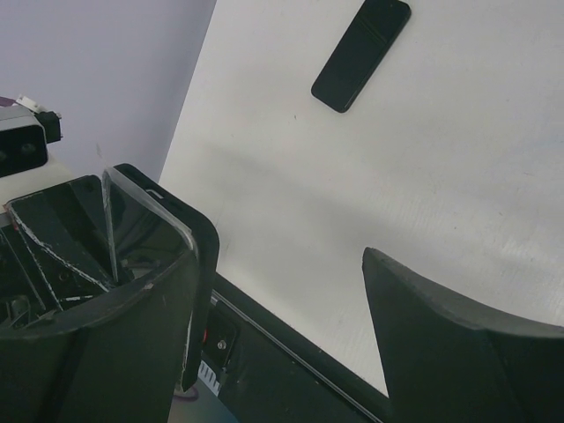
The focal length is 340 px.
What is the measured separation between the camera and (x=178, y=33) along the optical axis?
0.713m

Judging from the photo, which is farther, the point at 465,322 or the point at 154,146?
the point at 154,146

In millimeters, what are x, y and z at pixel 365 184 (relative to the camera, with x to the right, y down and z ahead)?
(99, -38, 415)

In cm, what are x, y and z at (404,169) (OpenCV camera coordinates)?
(13.7, -5.3, 38.7)

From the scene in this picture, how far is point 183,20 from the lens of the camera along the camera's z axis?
0.712 metres

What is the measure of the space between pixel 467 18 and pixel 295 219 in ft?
0.991

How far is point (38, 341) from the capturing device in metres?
0.054

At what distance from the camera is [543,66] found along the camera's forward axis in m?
0.317

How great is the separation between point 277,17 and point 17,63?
1.389ft

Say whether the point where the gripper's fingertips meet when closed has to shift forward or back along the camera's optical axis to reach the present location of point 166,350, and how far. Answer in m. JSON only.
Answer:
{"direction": "back", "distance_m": 0.040}

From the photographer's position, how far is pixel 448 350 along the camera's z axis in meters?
0.073

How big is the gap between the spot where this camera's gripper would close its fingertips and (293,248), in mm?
322

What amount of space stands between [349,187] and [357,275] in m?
0.108

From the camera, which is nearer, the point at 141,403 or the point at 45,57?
the point at 141,403

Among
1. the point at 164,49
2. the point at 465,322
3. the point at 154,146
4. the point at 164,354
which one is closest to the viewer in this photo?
the point at 465,322

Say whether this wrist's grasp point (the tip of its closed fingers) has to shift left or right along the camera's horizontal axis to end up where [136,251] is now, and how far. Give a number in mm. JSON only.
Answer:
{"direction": "left", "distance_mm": 81}

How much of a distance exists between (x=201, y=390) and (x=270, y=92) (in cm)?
48.5

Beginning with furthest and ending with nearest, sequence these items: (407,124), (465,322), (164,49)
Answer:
(164,49)
(407,124)
(465,322)

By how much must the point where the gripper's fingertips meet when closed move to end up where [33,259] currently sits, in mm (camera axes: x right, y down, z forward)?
(-173, 13, 89)

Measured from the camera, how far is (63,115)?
0.616 metres

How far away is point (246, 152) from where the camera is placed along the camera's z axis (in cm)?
54.9

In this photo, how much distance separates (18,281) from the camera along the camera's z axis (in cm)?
23.5

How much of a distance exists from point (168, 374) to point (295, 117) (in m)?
0.432

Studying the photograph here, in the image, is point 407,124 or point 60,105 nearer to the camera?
point 407,124

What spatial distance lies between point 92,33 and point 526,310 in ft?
2.470

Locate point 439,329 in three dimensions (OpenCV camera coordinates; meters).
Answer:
(0.035, 0.026, 0.077)

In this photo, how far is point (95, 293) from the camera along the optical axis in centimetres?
23.5
